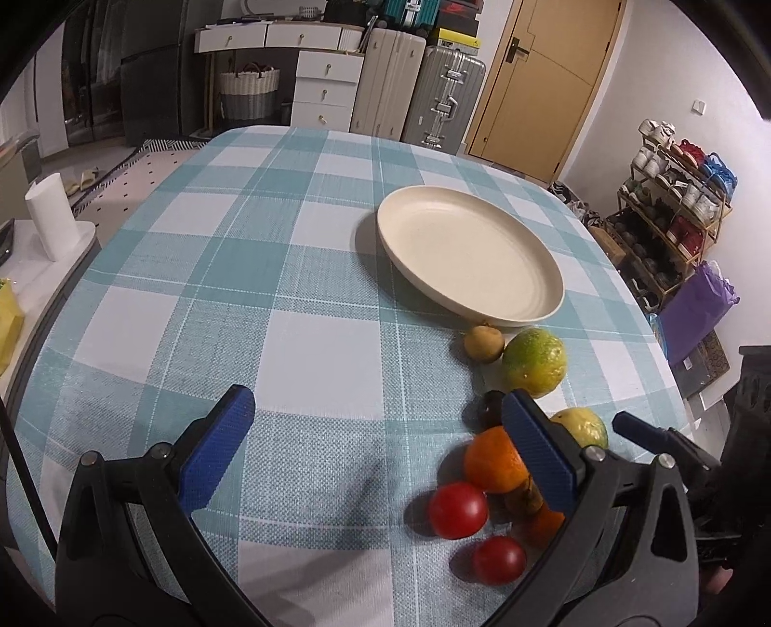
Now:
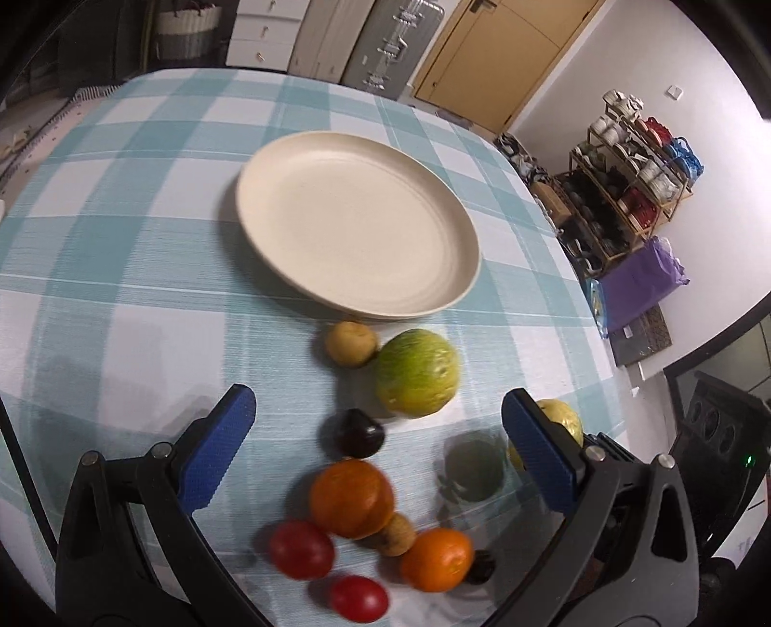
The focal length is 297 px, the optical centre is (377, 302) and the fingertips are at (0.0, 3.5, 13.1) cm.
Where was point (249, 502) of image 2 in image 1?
[408, 472]
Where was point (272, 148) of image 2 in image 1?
[390, 197]
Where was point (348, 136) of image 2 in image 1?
[444, 189]
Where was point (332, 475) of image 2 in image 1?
[480, 441]
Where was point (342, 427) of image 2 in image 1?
[484, 405]
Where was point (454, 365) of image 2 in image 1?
[563, 349]
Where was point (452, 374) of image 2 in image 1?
[563, 356]
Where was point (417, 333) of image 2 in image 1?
[534, 329]
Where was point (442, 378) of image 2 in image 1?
[558, 357]
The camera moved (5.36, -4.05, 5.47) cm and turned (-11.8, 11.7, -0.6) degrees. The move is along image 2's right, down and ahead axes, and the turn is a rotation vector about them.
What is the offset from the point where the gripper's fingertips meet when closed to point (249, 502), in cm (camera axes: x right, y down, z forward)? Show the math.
Same point in image 1: (408, 472)
Lens distortion: too large to triangulate
Estimated depth ≈ 12.8 cm
Right of the camera ≈ -7.3 cm
Down from the camera ≈ 11.3 cm
Offset = (right, down, depth) − fingertips = (-7.3, 11.3, 12.8) − (0.0, 3.5, 13.1) = (-7.3, 7.8, -0.3) cm
Would the fingertips close on that exact spot? no
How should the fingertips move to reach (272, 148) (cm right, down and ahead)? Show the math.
Same point in image 1: (390, 197)
Lens distortion: too large to triangulate
Estimated depth ≈ 22.8 cm
Right of the camera ≈ -9.5 cm
Down from the camera ≈ -13.8 cm
Offset = (right, down, depth) − fingertips = (-9.5, -13.8, 22.8) − (0.0, 3.5, 13.1) = (-9.5, -17.3, 9.7) cm
Would the fingertips close on that exact spot? no
